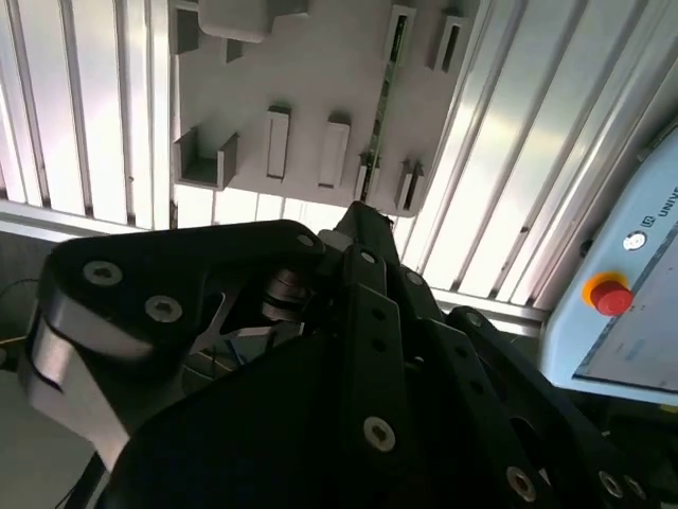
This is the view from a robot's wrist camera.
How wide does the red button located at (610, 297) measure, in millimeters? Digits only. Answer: 30
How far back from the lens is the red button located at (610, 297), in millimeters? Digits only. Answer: 341
